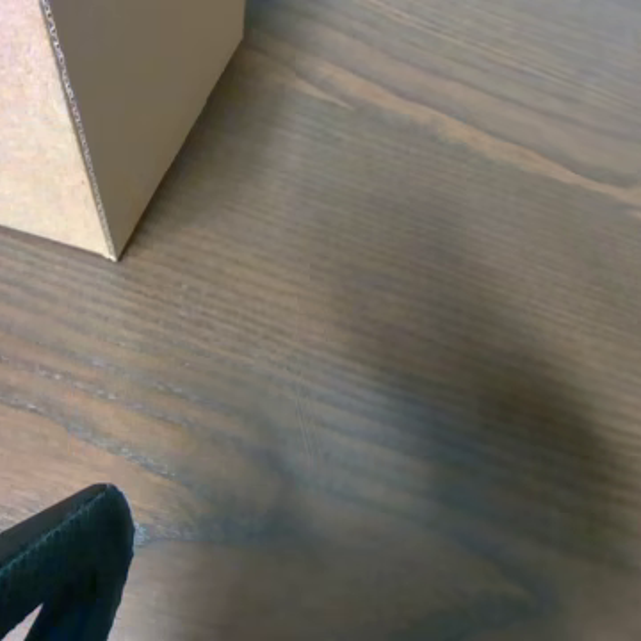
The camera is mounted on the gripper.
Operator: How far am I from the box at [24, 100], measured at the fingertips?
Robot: My estimate: 5.4 in.
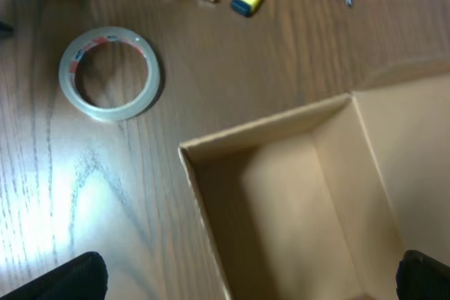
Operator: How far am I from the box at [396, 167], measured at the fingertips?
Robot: My estimate: 7.2 in.
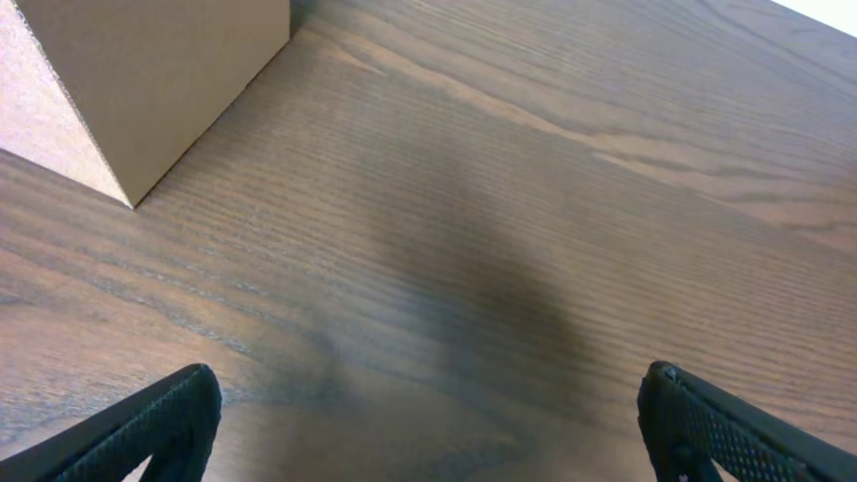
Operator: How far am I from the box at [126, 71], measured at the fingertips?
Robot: My estimate: 6.0 in.
